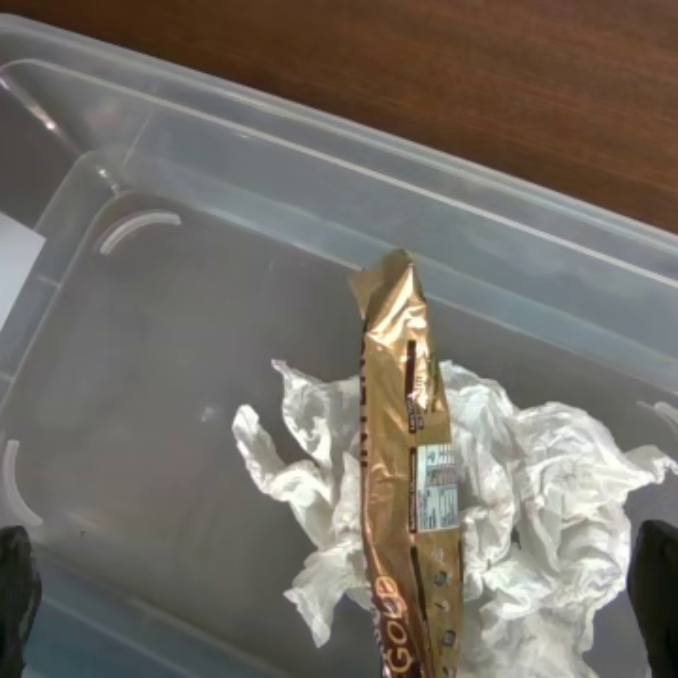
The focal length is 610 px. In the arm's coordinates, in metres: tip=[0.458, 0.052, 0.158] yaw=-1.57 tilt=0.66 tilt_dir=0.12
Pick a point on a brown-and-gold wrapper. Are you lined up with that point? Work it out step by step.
Brown-and-gold wrapper: pixel (409, 469)
Where the gripper would land, going straight down: (365, 508)
Error right in the picture: about 0.015 m
Error up in the picture: about 0.013 m
Picture right, in the arm's axes = (cos(yaw), sin(yaw)) = (cos(-1.57), sin(-1.57)) = (0.001, -1.000)
Picture up, in the arm's axes = (-sin(yaw), cos(yaw)) = (1.000, 0.001)
Move = error right * picture right + error up * picture up = 0.015 * (0.001, -1.000) + 0.013 * (1.000, 0.001) = (0.013, -0.015) m
Goal = tip + move = (0.458, 0.052) + (0.013, -0.015) = (0.471, 0.037) m
Length of the move = sqrt(0.013^2 + (-0.015)^2) = 0.01985 m
Lined up (within 0.02 m)? 0.01985 < 0.02, so yes
